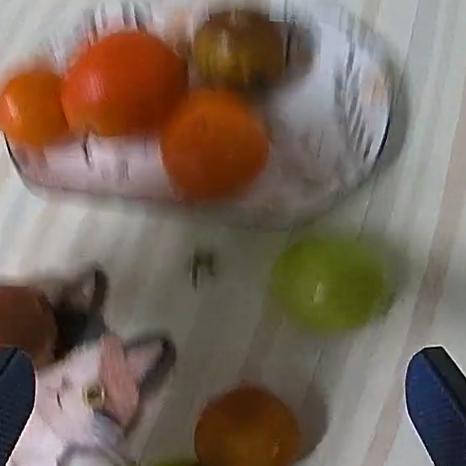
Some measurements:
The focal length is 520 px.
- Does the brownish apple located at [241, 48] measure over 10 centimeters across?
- Nope
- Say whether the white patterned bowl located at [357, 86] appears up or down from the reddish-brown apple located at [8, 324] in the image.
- Up
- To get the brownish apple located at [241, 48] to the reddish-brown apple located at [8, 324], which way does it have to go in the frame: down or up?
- Down
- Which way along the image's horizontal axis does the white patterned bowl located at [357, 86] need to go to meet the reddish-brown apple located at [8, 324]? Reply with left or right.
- Left
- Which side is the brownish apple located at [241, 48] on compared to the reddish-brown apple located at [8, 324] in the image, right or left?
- Right
